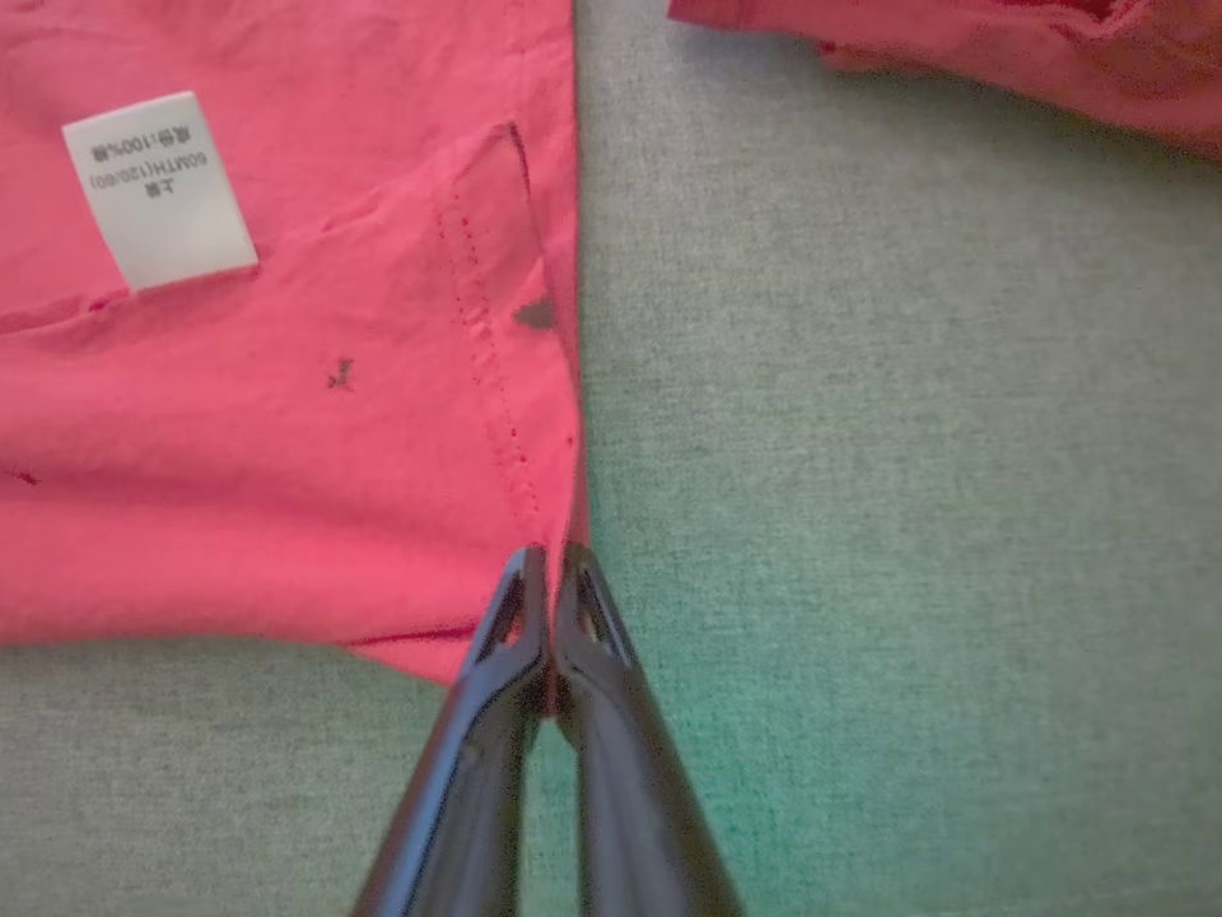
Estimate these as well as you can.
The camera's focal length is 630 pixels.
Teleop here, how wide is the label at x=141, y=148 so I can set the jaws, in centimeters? ~2.8cm
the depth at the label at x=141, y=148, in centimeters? ~12.2cm
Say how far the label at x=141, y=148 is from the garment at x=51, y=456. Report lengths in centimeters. ~6.5cm
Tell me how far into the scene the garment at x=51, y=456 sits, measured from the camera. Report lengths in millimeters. ~128mm
